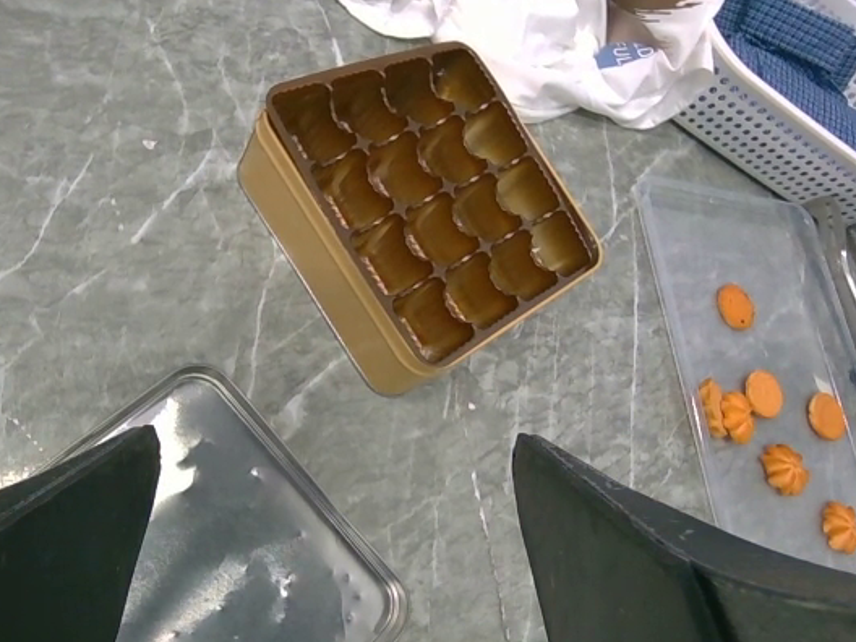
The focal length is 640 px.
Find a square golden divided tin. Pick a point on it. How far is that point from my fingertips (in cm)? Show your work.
Where the fingertips would meet: at (333, 446), depth ≈ 14.9 cm
Square golden divided tin: at (396, 175), depth ≈ 39.2 cm
Forward = object depth - fingertip depth = 39.2 - 14.9 = 24.3 cm
Right of the fingertips ≈ 2.9 cm
Down from the fingertips ≈ -13.8 cm
Distance = sqrt(forward^2 + right^2 + down^2) = sqrt(24.3^2 + 2.9^2 + (-13.8)^2) = 28.1 cm
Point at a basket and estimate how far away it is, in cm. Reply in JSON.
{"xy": [741, 119], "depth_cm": 57.3}
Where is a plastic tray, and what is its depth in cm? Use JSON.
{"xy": [709, 237], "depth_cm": 57.9}
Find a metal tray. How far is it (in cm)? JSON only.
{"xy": [261, 613], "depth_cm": 32.6}
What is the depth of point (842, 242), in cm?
67.5
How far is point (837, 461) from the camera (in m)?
0.562
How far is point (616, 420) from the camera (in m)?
0.465
